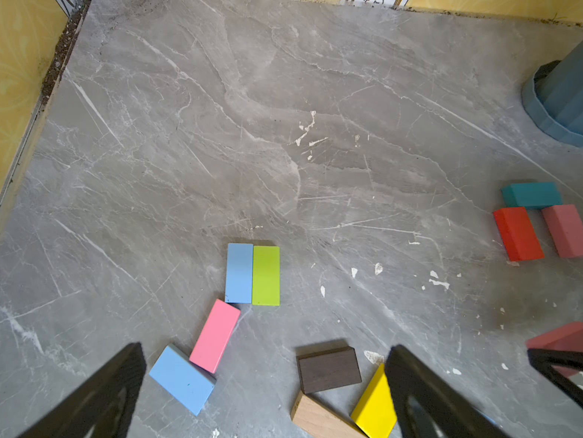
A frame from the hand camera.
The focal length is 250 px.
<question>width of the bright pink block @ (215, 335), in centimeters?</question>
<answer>2.9 cm</answer>
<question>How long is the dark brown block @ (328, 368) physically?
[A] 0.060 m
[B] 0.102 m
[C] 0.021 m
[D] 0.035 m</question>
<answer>A</answer>
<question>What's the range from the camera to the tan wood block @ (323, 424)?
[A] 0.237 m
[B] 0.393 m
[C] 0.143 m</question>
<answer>A</answer>
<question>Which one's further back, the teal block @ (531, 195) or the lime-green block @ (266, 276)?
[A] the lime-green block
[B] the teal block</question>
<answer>B</answer>
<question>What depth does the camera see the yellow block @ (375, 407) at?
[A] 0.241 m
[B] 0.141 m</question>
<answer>A</answer>
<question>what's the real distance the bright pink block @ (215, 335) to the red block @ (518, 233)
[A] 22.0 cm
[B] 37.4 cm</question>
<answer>B</answer>
